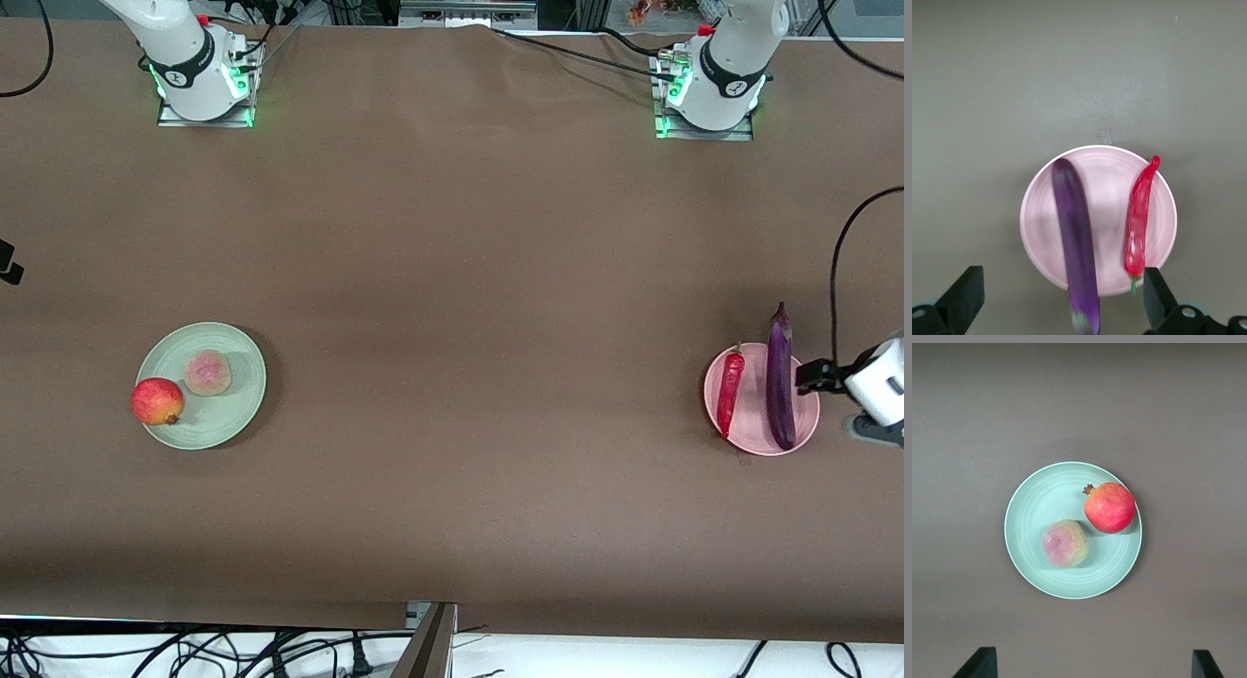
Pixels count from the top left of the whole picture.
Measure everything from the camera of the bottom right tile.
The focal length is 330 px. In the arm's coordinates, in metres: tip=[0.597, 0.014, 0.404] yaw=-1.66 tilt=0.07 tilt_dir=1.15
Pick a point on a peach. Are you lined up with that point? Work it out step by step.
Peach: pixel (1066, 543)
Going straight down, the gripper lands at: (1127, 549)
Offset right in the picture ~ -0.091 m
Offset up in the picture ~ 0.018 m
Picture right, in the arm's axes = (cos(yaw), sin(yaw)) = (cos(-1.66), sin(-1.66)) = (-0.089, -0.996)
Picture up, in the arm's axes = (-sin(yaw), cos(yaw)) = (0.996, -0.089)
Move = offset right * picture right + offset up * picture up = -0.091 * (-0.089, -0.996) + 0.018 * (0.996, -0.089) = (0.026, 0.089) m
Target = tip + move = (0.597, 0.014) + (0.026, 0.089) = (0.623, 0.103) m
Distance to move = sqrt(0.026**2 + 0.089**2) = 0.093 m
Lined up (within 0.02 m)? 0.093 >= 0.02, so no
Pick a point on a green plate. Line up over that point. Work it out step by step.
Green plate: pixel (1100, 569)
Going straight down, the gripper lands at: (1127, 549)
Offset right in the picture ~ -0.047 m
Offset up in the picture ~ -0.033 m
Picture right, in the arm's axes = (cos(yaw), sin(yaw)) = (cos(-1.66), sin(-1.66)) = (-0.089, -0.996)
Picture up, in the arm's axes = (-sin(yaw), cos(yaw)) = (0.996, -0.089)
Move = offset right * picture right + offset up * picture up = -0.047 * (-0.089, -0.996) + (-0.033) * (0.996, -0.089) = (-0.029, 0.050) m
Target = tip + move = (0.597, 0.014) + (-0.029, 0.050) = (0.568, 0.064) m
Distance to move = sqrt((-0.029)**2 + 0.050**2) = 0.058 m
Lined up already (within 0.02 m)? 0.058 >= 0.02, so no
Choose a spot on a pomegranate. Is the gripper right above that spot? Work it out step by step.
Pomegranate: pixel (1109, 507)
Going straight down, the gripper lands at: (1127, 549)
Offset right in the picture ~ -0.022 m
Offset up in the picture ~ 0.071 m
Picture right, in the arm's axes = (cos(yaw), sin(yaw)) = (cos(-1.66), sin(-1.66)) = (-0.089, -0.996)
Picture up, in the arm's axes = (-sin(yaw), cos(yaw)) = (0.996, -0.089)
Move = offset right * picture right + offset up * picture up = -0.022 * (-0.089, -0.996) + 0.071 * (0.996, -0.089) = (0.073, 0.016) m
Target = tip + move = (0.597, 0.014) + (0.073, 0.016) = (0.670, 0.030) m
Distance to move = sqrt(0.073**2 + 0.016**2) = 0.075 m
Lined up (within 0.02 m)? 0.075 >= 0.02, so no
